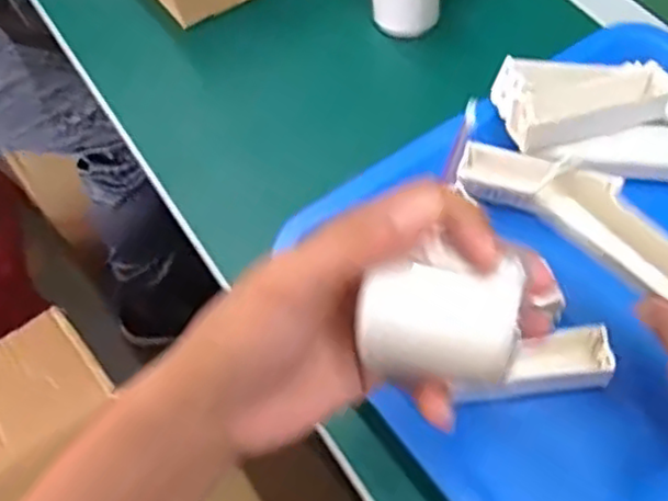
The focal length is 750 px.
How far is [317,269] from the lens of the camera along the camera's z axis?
0.284 metres

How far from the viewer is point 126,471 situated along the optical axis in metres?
0.317

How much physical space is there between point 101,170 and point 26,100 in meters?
0.129

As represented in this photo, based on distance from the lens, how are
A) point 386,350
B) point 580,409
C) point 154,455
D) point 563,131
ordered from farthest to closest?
point 563,131 > point 580,409 > point 154,455 > point 386,350

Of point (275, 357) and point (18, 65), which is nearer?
point (275, 357)

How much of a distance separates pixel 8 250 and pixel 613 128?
1.056 m

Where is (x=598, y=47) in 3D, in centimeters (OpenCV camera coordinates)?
(19.2, -14.7, 52.3)

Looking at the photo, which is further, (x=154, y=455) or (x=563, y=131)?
(x=563, y=131)

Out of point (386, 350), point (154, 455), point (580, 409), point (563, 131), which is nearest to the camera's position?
point (386, 350)

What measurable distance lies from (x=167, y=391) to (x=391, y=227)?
0.114m

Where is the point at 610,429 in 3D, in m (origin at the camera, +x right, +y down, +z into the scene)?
(0.153, 0.099, 0.402)

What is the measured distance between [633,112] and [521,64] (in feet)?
0.258

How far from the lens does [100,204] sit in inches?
39.90

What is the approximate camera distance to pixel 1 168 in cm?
121.4

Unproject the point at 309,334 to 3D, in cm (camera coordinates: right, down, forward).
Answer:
(-0.9, 3.3, 30.2)

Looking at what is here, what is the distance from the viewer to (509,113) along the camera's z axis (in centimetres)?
47.0

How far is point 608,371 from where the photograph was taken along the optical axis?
38.4 cm

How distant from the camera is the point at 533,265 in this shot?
11.80 inches

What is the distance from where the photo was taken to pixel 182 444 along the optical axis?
1.024ft

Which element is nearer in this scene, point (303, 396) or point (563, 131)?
point (303, 396)

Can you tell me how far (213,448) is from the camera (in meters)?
0.316

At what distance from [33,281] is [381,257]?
1.157 metres

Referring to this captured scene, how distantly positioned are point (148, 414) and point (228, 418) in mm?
32
